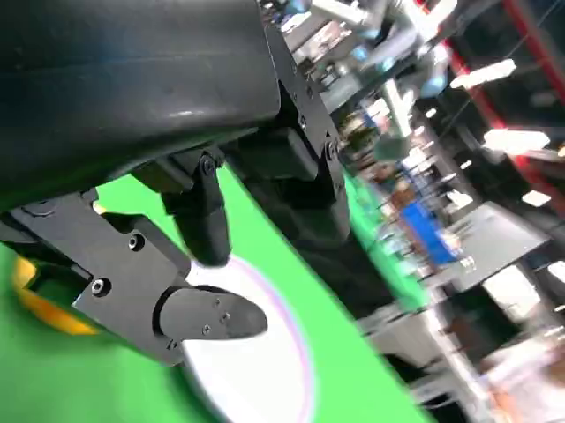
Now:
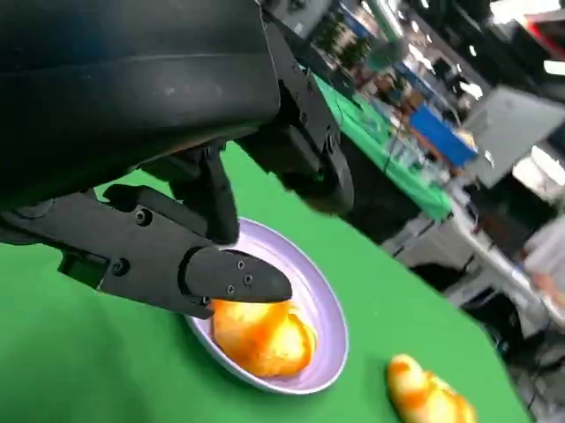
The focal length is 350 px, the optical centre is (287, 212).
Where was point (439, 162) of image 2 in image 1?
[420, 257]
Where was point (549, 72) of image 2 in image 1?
[527, 202]
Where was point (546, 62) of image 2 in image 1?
[526, 193]
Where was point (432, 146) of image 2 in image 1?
[416, 241]
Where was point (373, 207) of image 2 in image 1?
[350, 285]
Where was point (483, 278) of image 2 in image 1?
[442, 381]
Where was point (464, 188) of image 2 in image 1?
[440, 287]
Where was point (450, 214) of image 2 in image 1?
[421, 309]
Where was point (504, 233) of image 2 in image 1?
[468, 341]
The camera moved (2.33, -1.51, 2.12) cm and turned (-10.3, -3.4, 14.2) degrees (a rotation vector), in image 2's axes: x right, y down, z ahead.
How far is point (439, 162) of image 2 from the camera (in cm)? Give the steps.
In image 1: (420, 257)
Lens distortion: small
With the camera's turn undone = (420, 257) rotated by (10.3, 3.4, -14.2) degrees = (444, 157)
Parallax in x = 444 − 439 = 5 px, too small to triangulate
Depth by eye ≈ 119.5 cm
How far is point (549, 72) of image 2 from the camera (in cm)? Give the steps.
In image 1: (527, 202)
Lens distortion: small
With the camera's turn undone = (527, 202) rotated by (10.3, 3.4, -14.2) degrees = (550, 70)
Parallax in y = 70 − 72 = -2 px, too small to triangulate
Depth by eye ≈ 415.1 cm
